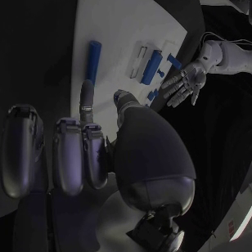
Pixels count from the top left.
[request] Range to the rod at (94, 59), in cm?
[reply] Maybe 11.3 centimetres.
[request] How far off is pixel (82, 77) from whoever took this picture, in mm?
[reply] 137 millimetres.
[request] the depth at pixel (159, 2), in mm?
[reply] The camera is 147 millimetres from pixel (159, 2).
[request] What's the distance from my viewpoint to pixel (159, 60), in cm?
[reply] Around 20.2 centimetres.
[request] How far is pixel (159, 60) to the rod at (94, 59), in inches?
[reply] Just about 5.7 inches.
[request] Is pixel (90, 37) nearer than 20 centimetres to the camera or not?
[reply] Yep.
